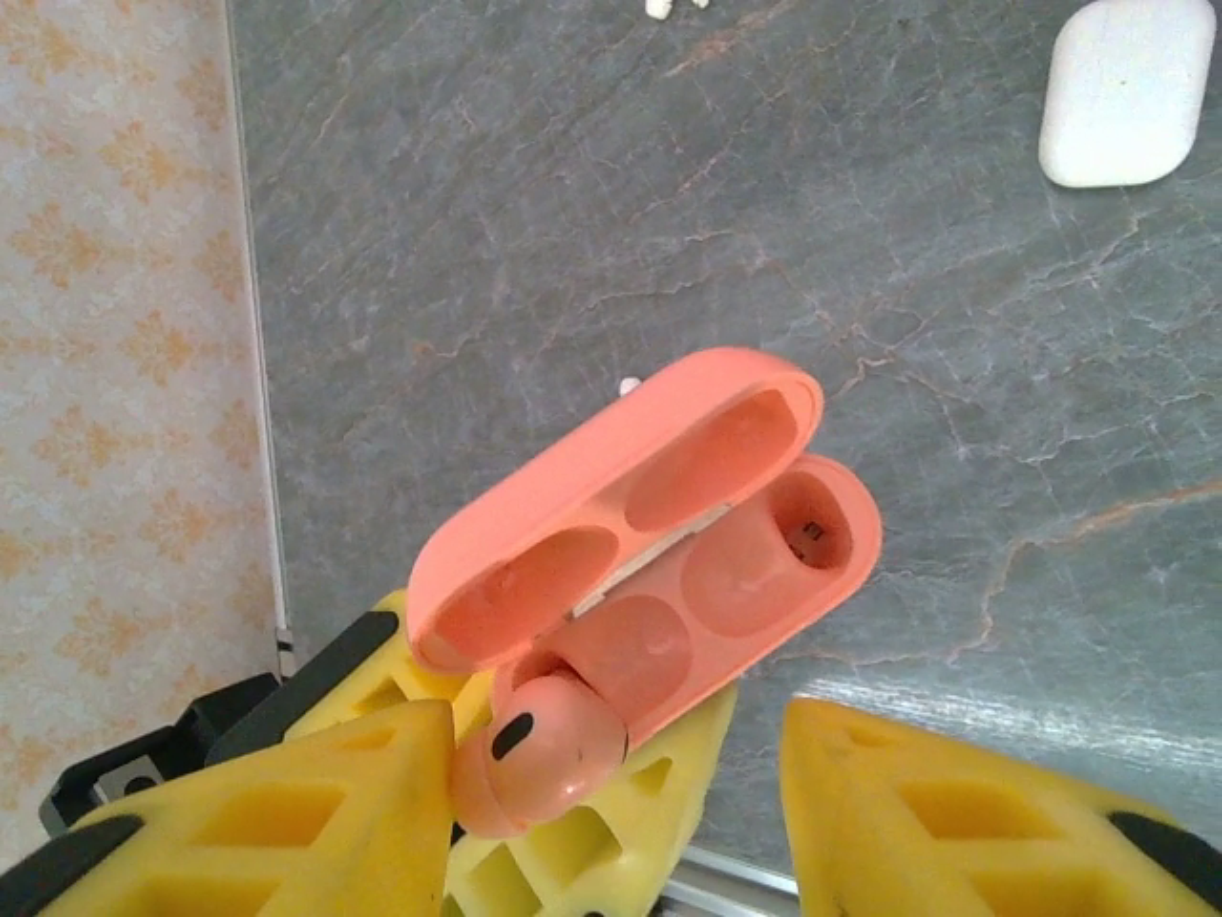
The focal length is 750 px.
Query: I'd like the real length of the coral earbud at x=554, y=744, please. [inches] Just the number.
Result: 0.9
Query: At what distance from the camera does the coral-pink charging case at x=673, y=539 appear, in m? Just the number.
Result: 0.100
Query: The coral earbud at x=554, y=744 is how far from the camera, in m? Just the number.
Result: 0.096
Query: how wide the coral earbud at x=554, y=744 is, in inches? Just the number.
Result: 0.6
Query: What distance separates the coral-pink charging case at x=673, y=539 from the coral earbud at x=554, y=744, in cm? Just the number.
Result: 3.1
